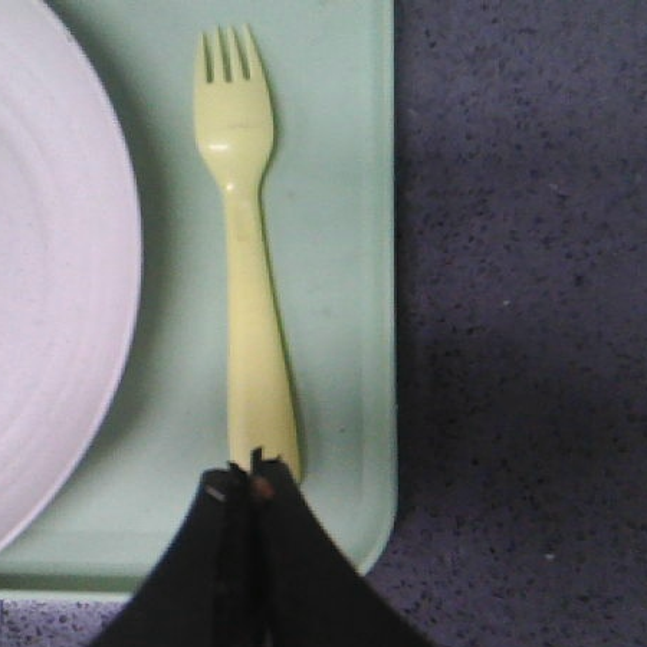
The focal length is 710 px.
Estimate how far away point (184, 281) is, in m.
0.23
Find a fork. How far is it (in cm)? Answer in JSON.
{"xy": [233, 118], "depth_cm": 23.2}
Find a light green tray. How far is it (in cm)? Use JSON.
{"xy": [109, 525], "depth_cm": 22.9}
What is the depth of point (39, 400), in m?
0.23
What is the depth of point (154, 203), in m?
0.24
